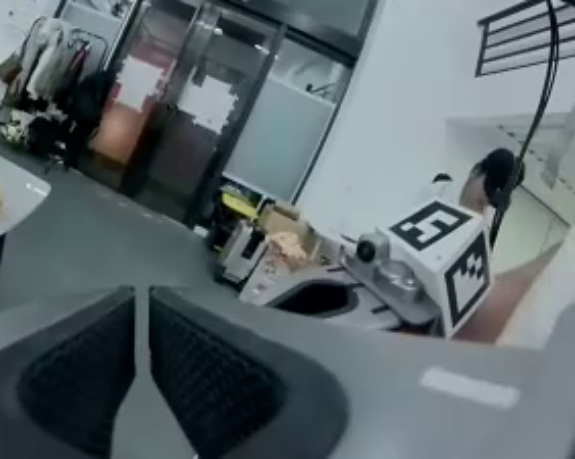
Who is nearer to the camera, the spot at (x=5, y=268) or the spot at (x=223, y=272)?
the spot at (x=5, y=268)
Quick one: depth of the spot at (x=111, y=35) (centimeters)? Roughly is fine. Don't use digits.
two hundred fifty-two centimetres
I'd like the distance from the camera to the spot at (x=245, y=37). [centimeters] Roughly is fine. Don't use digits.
two hundred ninety-seven centimetres
